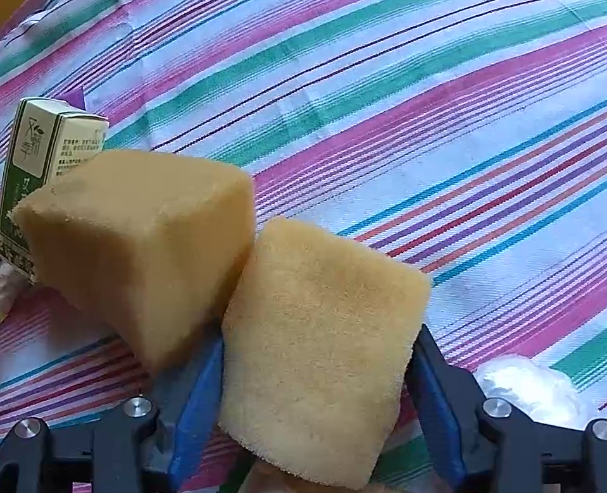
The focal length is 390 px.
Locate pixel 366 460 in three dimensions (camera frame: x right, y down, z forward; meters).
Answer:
(0.017, 0.058, 0.093)

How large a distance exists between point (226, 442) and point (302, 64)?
164mm

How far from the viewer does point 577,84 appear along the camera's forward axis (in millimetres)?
133

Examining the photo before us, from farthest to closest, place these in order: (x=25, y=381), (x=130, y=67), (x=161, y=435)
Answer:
(x=130, y=67), (x=25, y=381), (x=161, y=435)

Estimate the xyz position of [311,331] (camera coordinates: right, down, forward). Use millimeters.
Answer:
(2, 23, 102)

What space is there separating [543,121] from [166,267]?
0.151 meters

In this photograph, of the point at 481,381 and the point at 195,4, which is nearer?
the point at 481,381

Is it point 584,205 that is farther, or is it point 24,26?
point 24,26

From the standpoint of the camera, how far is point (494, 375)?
10.0 centimetres

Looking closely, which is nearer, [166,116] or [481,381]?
[481,381]

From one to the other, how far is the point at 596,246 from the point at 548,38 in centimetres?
10.5

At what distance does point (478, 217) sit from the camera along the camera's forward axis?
13.1 cm

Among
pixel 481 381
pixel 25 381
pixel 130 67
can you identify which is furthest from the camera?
pixel 130 67

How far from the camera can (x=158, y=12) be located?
0.204 metres

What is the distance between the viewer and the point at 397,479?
4.44 inches

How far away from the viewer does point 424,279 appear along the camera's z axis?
10.4 cm

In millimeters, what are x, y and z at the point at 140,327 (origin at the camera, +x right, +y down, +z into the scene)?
(-45, 23, 99)

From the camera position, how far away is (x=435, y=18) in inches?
6.21

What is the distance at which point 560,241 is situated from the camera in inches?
4.75

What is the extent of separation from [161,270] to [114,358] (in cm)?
8.1

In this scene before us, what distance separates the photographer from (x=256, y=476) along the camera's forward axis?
10.6 centimetres

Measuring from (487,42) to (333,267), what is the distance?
0.438ft

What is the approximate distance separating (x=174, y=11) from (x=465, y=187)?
0.651 ft
